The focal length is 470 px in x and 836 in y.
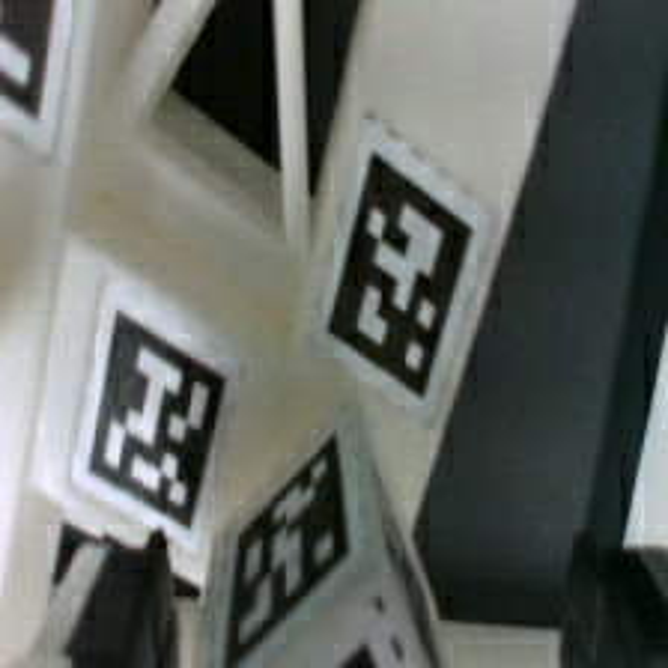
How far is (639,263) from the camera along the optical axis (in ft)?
0.631

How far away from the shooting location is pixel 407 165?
82mm

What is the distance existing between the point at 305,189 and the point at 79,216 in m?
0.040

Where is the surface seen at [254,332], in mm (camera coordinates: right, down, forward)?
(-16, 0, 89)

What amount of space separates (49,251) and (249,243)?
0.034 m

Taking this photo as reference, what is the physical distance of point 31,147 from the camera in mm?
77

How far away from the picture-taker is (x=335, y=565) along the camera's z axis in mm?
63

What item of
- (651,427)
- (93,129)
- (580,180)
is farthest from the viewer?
(651,427)

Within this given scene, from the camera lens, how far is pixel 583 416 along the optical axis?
0.204 m

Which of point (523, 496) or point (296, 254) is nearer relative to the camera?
point (296, 254)

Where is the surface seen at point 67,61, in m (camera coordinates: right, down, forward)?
(-0.044, -0.024, 0.076)

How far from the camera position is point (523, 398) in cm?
20.1

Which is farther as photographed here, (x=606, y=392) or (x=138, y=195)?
(x=606, y=392)

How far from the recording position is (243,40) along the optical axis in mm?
164

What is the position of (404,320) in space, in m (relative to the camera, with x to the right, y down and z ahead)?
(0.012, -0.001, 0.087)

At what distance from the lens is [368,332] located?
0.287 feet

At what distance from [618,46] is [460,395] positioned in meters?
0.094

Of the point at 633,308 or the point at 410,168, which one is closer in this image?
the point at 410,168

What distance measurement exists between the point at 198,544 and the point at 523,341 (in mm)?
147

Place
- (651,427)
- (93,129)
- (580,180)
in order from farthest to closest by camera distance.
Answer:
(651,427)
(580,180)
(93,129)

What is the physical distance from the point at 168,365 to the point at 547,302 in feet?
0.518

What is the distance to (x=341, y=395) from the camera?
3.53 inches
